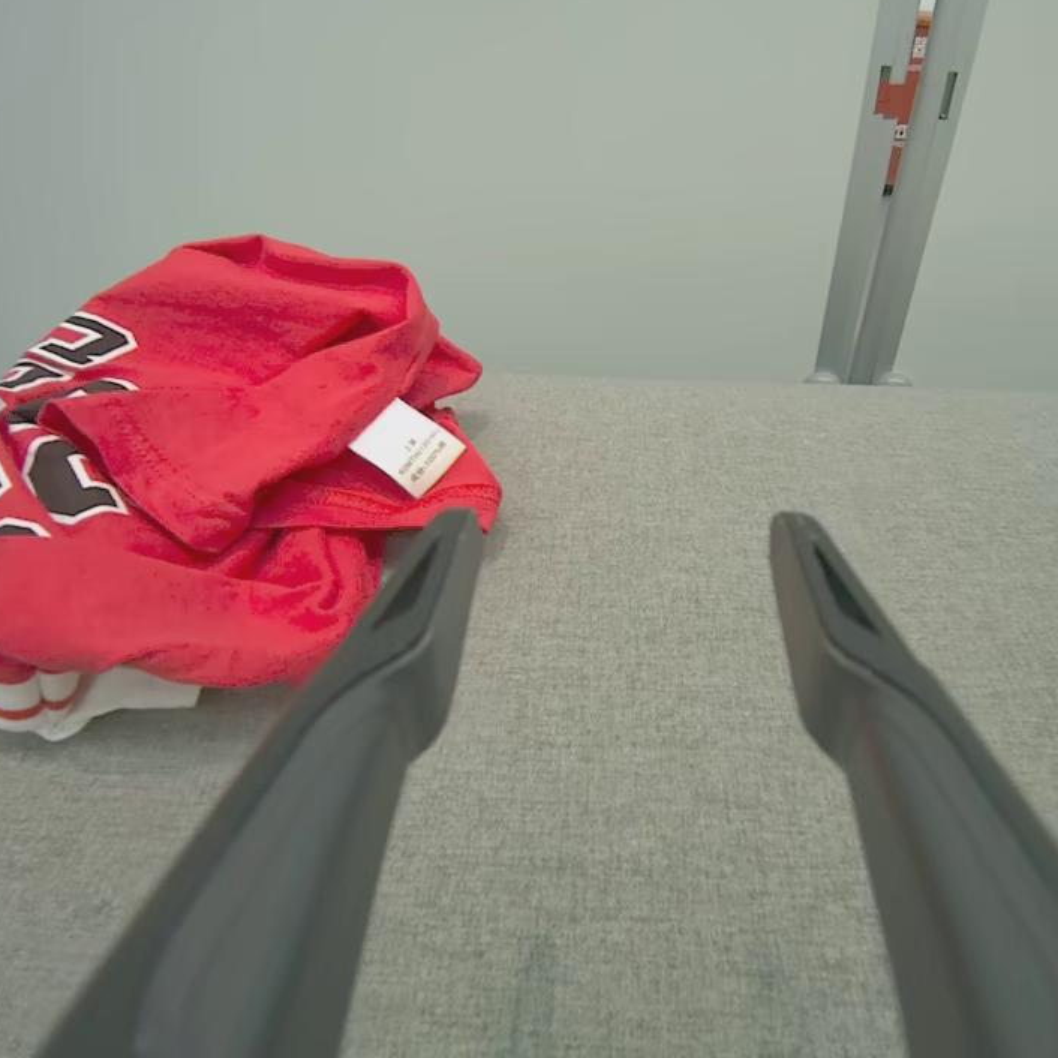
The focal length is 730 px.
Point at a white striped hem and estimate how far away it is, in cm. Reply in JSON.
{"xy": [33, 696], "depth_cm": 18.5}
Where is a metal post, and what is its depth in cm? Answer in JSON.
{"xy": [908, 192], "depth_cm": 61.4}
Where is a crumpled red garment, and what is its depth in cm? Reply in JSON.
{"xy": [198, 472], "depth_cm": 23.4}
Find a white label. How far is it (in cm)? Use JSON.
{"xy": [408, 447], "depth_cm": 25.5}
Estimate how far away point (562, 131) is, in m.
0.59
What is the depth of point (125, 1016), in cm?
4.8
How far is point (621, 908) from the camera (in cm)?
16.3
